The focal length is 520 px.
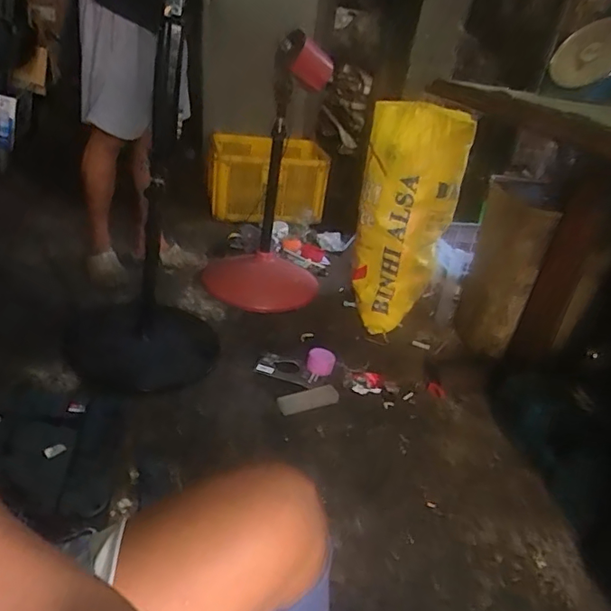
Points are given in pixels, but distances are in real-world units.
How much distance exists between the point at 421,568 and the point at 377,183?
1038 millimetres

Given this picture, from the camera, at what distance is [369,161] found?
160.3 cm

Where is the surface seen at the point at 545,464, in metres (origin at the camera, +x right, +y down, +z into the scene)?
(0.547, 0.363, 1.206)

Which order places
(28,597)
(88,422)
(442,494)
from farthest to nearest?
(442,494)
(88,422)
(28,597)

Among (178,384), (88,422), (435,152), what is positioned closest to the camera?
(88,422)

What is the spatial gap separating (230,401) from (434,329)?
73.3 cm

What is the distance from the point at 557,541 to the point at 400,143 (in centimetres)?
106.0

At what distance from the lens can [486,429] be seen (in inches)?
51.37

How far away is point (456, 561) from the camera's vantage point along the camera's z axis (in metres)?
0.99

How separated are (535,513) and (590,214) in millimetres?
728

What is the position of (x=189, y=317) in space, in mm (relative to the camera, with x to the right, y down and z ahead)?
(-336, 34, 1504)

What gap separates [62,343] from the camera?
55.24 inches

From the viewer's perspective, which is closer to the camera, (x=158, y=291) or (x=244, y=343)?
(x=244, y=343)

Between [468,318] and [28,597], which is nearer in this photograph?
[28,597]

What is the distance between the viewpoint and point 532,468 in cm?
120.7

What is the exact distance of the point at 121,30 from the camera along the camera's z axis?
1.31 m

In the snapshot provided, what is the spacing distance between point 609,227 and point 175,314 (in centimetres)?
116.8

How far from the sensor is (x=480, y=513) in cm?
107.4

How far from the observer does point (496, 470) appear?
1.19m

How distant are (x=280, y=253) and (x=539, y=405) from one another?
3.407ft

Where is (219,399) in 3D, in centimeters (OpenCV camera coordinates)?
(-20.9, 22.8, 126.6)

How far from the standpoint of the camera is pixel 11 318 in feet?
4.86

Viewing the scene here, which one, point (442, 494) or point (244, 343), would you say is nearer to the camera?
point (442, 494)
